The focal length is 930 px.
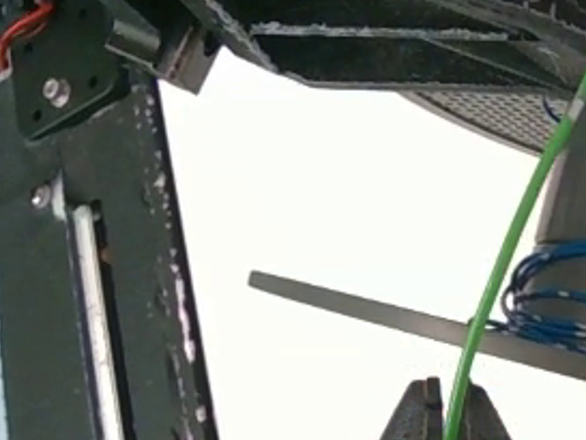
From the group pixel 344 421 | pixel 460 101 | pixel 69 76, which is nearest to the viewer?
pixel 460 101

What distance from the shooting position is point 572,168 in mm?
184

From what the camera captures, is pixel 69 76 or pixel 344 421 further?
pixel 69 76

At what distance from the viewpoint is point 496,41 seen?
16.1 centimetres

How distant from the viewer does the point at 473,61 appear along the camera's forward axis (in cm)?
16.8

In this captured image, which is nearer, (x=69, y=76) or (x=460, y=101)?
(x=460, y=101)

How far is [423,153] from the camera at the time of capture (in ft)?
1.216

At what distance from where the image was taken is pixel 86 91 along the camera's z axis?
1.581 feet

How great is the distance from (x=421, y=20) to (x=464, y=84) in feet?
0.068

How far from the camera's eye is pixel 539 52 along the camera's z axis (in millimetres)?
156

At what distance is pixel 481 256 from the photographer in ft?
1.131

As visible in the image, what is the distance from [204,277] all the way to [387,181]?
0.099 meters

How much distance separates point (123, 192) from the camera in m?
0.464

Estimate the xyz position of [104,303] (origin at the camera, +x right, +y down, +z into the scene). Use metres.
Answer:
(-0.087, 0.040, 0.457)

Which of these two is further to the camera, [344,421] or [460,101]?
[344,421]

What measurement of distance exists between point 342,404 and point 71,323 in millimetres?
156

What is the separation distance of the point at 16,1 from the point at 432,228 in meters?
0.276

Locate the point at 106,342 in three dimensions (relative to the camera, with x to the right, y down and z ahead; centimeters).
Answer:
(-8.5, 5.8, 44.9)

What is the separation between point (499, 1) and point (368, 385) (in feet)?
0.805

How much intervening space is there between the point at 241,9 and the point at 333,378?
0.231 m

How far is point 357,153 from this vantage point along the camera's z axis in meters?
0.390

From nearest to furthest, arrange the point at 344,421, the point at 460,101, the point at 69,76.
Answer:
the point at 460,101
the point at 344,421
the point at 69,76

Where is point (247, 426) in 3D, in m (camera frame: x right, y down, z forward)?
(-0.018, 0.087, 0.393)
